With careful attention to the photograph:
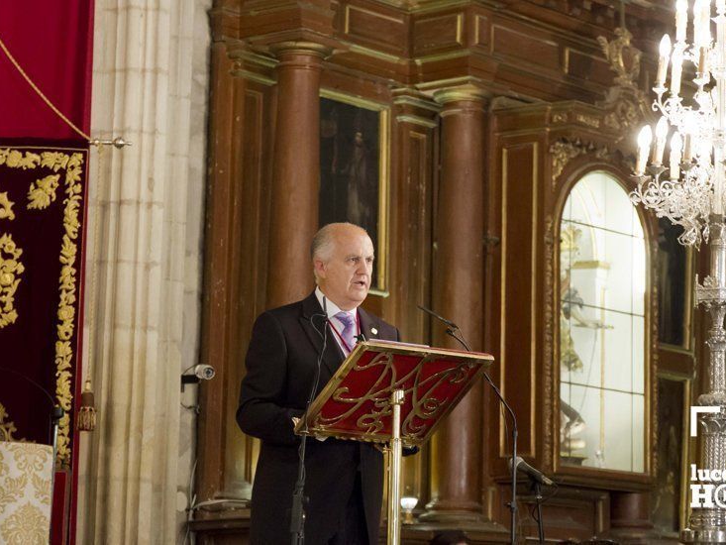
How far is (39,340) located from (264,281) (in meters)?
2.21

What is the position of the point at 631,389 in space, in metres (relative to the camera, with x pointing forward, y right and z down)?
(14.89, 1.58, 0.69)

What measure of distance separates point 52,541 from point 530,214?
14.0ft

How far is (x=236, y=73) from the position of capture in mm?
12874

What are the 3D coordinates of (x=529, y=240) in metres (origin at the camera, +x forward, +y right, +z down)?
(14.12, 0.93, -0.18)

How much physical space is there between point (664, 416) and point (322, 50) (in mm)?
4722

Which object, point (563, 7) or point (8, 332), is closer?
point (8, 332)

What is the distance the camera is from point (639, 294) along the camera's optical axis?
49.6ft

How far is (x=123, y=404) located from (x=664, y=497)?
6.04 m

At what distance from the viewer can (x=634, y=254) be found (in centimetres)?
1512

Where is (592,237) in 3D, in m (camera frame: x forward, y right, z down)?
(14.75, 1.34, -0.20)

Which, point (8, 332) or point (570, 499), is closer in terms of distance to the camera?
point (8, 332)

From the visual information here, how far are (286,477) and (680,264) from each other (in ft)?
30.7

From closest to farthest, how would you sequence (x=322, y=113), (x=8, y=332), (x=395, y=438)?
1. (x=395, y=438)
2. (x=8, y=332)
3. (x=322, y=113)

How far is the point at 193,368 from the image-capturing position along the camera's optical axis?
12220 millimetres

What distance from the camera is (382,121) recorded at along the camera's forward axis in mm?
14021

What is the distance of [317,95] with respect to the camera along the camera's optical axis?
12873 mm

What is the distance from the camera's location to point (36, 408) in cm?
1076

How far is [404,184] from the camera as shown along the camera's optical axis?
46.5 feet

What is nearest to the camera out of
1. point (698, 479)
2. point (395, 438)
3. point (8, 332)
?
point (395, 438)

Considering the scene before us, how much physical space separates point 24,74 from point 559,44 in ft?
15.2

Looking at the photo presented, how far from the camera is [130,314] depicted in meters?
11.4

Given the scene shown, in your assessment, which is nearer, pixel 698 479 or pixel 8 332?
pixel 8 332
